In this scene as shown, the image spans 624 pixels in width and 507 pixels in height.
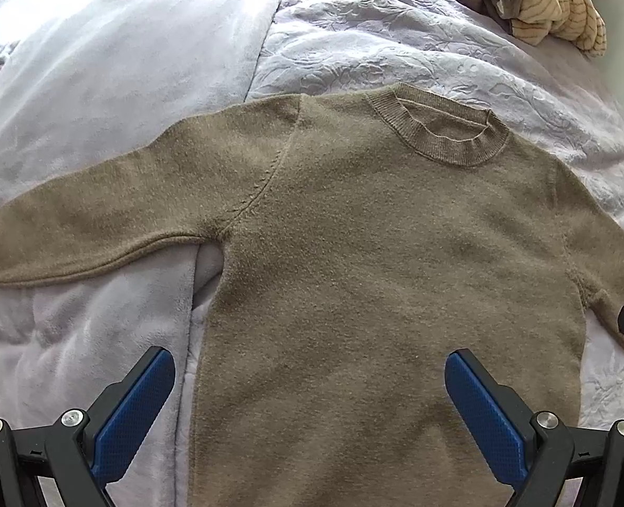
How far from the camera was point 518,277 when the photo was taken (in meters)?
0.28

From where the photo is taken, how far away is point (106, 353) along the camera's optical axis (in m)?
0.24

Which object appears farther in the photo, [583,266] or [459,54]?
[459,54]

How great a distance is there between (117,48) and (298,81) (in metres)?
0.28

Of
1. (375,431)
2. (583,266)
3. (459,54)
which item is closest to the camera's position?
(375,431)

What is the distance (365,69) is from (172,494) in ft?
1.59

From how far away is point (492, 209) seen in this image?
30.3cm

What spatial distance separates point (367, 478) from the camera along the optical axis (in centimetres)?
22.5

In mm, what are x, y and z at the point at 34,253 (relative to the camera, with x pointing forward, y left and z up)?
(255, 298, 1)

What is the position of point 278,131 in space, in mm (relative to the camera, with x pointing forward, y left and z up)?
(321, 34, 127)

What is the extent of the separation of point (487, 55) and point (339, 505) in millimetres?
581

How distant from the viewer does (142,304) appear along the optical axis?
0.846 feet

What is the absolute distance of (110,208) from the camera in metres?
0.28

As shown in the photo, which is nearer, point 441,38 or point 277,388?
point 277,388

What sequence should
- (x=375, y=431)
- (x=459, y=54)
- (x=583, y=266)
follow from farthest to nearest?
(x=459, y=54)
(x=583, y=266)
(x=375, y=431)

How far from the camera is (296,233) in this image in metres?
0.28

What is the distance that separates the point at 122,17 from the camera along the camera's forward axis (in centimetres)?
35.0

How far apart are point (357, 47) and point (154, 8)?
1.081ft

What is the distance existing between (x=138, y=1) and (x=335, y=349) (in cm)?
60.6

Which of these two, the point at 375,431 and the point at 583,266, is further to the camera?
the point at 583,266

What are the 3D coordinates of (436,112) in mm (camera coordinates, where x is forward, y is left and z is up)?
(322, -141, 159)

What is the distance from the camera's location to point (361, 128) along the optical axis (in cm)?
31.2

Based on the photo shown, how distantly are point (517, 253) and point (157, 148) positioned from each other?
39.4 centimetres
